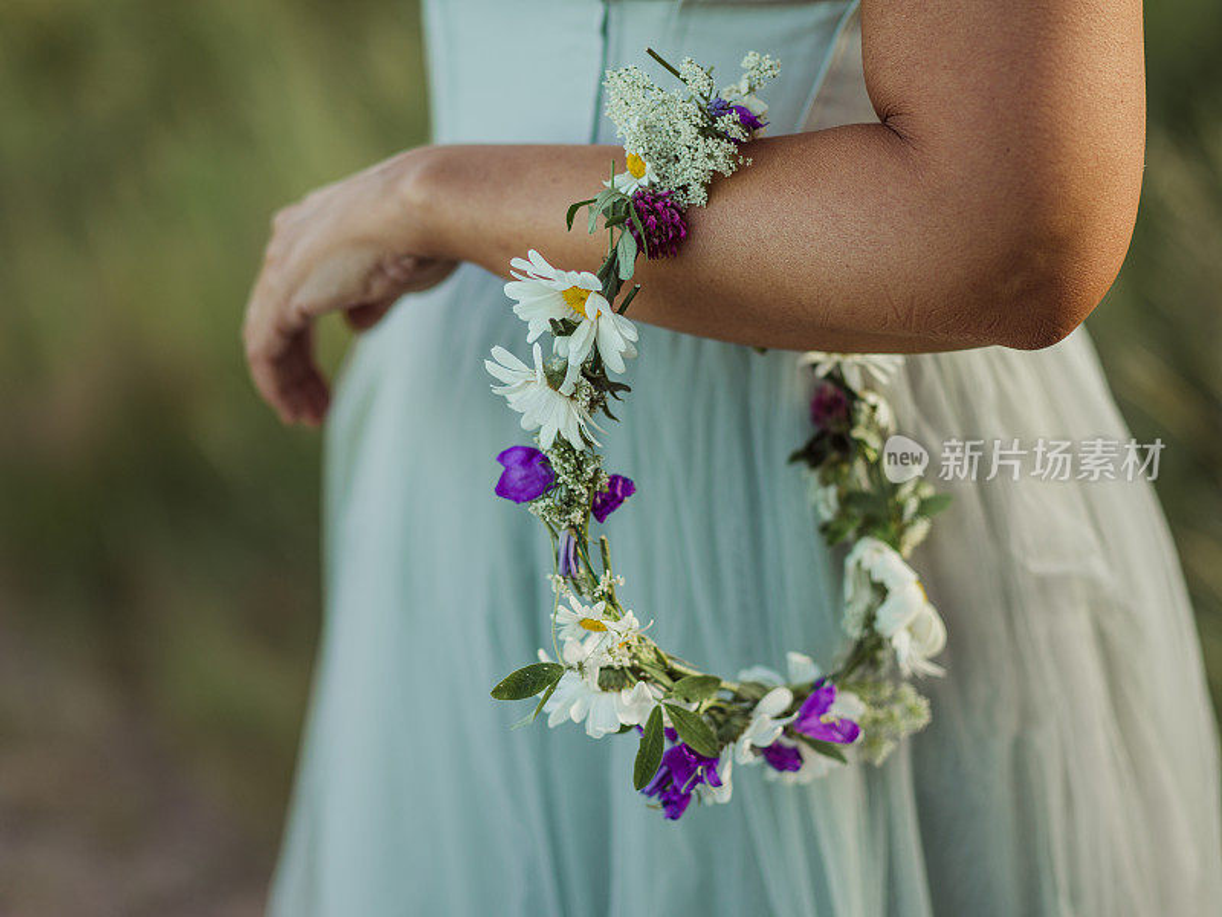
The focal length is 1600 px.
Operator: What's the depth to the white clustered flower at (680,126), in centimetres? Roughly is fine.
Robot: 56
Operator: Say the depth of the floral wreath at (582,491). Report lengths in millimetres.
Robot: 576
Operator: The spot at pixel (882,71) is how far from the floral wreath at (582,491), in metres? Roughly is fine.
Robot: 0.18
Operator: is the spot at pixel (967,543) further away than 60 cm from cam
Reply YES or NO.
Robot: YES
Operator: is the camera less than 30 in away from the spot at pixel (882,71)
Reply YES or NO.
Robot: YES
